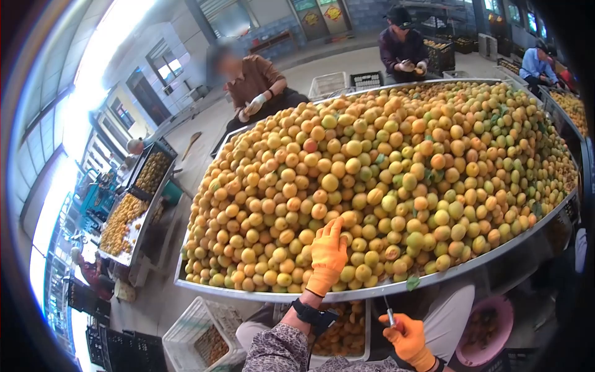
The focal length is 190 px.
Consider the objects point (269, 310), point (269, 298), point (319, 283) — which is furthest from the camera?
point (269, 310)

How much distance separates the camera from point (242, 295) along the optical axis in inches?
19.87

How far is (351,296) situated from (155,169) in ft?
5.372

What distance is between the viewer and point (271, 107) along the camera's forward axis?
3.956 feet

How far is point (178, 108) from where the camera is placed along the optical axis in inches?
142.23

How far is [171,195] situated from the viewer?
1.656 metres

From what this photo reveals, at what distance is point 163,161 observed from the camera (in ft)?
4.139

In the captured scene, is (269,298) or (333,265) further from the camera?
(269,298)

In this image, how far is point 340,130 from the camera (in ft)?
1.966

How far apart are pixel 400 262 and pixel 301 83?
92.72 inches

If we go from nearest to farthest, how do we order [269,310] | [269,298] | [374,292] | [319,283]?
[319,283] → [374,292] → [269,298] → [269,310]

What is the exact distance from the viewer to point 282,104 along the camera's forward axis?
3.919 feet

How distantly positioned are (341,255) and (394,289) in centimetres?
18.1

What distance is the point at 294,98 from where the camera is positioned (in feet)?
3.966

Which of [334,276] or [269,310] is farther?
[269,310]

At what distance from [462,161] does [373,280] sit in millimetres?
430

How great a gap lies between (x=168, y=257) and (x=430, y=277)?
1783 millimetres

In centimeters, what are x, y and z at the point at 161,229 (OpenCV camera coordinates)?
(-168.1, 51.6, 171.2)

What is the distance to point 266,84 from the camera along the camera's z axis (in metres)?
1.183

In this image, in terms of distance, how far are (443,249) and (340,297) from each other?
0.294m

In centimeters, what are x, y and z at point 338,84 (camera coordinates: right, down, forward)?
(36.5, -110.3, 183.9)

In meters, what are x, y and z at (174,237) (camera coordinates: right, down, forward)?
(-1.223, 0.485, 1.425)
